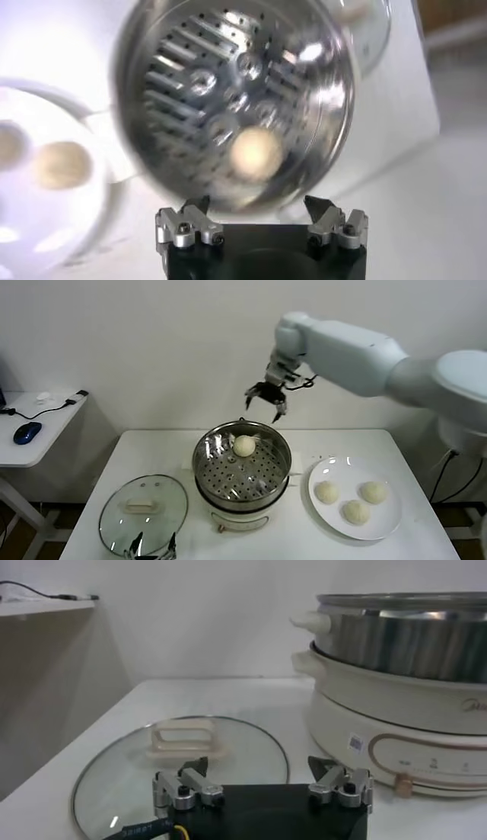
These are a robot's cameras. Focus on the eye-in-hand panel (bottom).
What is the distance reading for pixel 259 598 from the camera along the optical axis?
0.606 meters

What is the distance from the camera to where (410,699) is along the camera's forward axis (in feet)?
0.838

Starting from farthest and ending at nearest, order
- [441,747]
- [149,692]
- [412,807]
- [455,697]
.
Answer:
[149,692], [412,807], [441,747], [455,697]

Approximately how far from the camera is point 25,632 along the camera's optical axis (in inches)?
25.47

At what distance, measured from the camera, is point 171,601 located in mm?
614

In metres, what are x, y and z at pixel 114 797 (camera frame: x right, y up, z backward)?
(-0.162, -0.117, -0.305)

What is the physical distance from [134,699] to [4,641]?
419 millimetres

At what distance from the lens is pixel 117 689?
71.3 centimetres

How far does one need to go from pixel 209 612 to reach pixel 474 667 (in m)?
0.535

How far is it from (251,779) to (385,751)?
0.546 feet

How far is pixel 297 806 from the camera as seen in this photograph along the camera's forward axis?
150mm

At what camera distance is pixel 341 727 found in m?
0.326

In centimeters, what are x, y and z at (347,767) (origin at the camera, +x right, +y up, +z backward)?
(13.6, -8.6, -33.0)

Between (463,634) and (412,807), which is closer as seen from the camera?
(463,634)

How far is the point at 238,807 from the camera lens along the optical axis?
0.490ft

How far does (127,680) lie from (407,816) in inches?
27.36

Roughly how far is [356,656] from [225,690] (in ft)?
1.244

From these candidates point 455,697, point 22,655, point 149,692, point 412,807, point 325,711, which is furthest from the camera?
point 22,655

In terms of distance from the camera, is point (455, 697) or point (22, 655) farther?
point (22, 655)

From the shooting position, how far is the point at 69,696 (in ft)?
2.369

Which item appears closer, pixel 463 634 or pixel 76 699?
pixel 463 634

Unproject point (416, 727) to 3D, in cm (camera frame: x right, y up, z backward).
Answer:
(18.3, -2.7, -26.6)

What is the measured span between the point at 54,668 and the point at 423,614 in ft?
2.737
